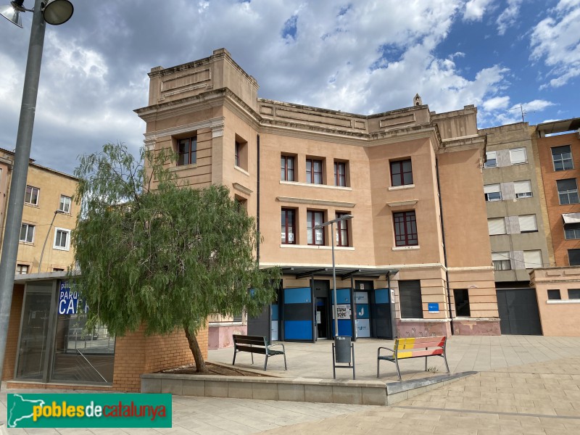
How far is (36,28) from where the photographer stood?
5.64m

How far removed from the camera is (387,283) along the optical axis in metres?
23.8

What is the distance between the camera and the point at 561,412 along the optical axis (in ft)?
25.2

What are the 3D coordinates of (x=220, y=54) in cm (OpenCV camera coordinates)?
(-337, -785, 2133)

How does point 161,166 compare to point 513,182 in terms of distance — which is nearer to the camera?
point 161,166

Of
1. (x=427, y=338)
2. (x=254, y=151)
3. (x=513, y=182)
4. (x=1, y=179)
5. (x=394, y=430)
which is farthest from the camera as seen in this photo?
(x=513, y=182)

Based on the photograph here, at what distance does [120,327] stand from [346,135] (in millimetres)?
18472

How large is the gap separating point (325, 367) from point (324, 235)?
12.4 meters

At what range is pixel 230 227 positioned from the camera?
10.8 metres

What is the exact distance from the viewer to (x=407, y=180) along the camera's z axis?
990 inches

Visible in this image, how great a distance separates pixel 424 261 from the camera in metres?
23.6

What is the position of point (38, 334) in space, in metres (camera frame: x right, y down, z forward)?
(-6.82, 3.18, 12.00)

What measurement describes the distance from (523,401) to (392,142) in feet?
60.9

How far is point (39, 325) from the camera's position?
12.1m

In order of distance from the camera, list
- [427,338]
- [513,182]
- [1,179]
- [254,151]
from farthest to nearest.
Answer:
[513,182] > [1,179] > [254,151] > [427,338]

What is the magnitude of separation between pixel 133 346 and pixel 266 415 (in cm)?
419

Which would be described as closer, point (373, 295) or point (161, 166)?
point (161, 166)

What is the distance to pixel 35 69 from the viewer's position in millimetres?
5621

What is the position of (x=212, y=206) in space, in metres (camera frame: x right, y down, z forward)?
(-1.88, -0.25, 10.64)

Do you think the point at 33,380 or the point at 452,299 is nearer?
the point at 33,380

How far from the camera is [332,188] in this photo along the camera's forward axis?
963 inches

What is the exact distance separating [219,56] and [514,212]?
3175 cm

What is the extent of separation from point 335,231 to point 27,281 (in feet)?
50.5
